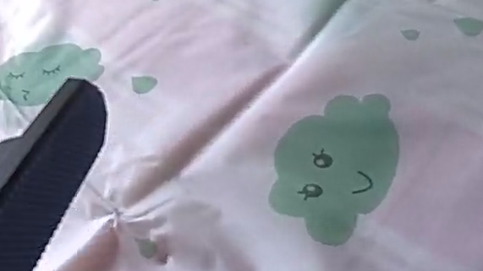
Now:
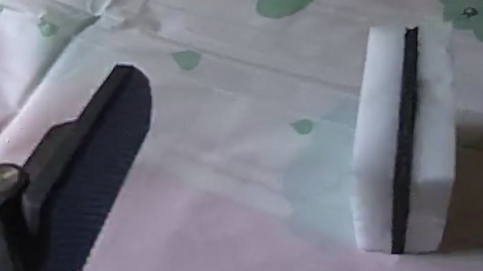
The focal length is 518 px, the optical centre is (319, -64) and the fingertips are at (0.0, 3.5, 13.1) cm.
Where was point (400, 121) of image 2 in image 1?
out of view
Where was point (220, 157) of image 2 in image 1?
out of view
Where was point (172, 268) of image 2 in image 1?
[472, 216]
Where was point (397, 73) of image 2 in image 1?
out of view
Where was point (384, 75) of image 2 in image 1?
out of view
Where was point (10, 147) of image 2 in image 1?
[288, 96]
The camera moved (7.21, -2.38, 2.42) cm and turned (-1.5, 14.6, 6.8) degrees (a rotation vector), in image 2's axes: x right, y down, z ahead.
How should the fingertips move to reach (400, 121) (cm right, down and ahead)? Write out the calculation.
Match in image 1: out of view, so can't triangulate
Depth: about 13.4 cm
Right of the camera: about 2.2 cm
Down from the camera: about 5.1 cm
From the fingertips = (right, down, depth) - fingertips = (2.2, 5.1, 13.4) - (0.0, 3.5, 13.1) = (2.2, 1.6, 0.3) cm
Between the fingers? maybe
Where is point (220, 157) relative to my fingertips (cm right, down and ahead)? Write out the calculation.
Match in image 1: out of view, so can't triangulate
Depth: about 18.2 cm
Right of the camera: about -3.8 cm
Down from the camera: about 8.4 cm
From the fingertips = (right, down, depth) - fingertips = (-3.8, 8.4, 18.2) - (0.0, 3.5, 13.1) = (-3.8, 4.9, 5.1) cm
Between the fingers? no
